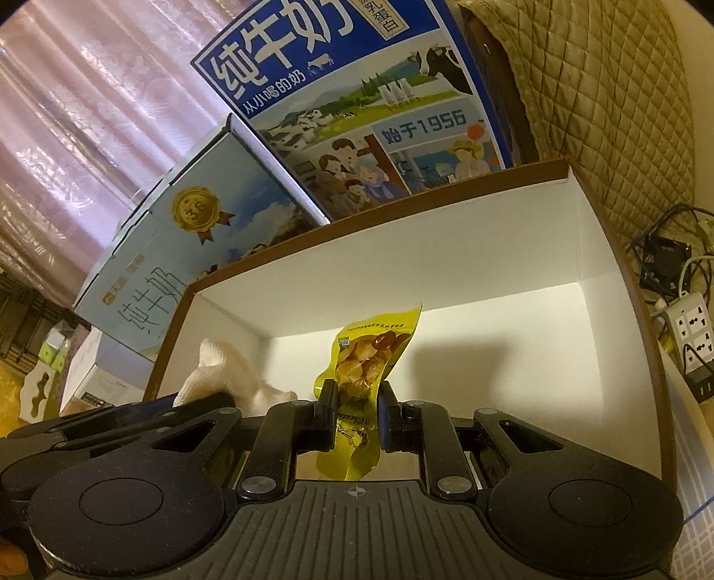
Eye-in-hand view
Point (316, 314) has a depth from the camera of 12.5 in.
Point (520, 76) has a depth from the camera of 10.6 in.
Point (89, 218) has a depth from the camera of 41.8 in.
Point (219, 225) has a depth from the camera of 11.6 in.
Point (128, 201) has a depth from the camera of 41.9 in.
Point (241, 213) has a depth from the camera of 11.6 in.
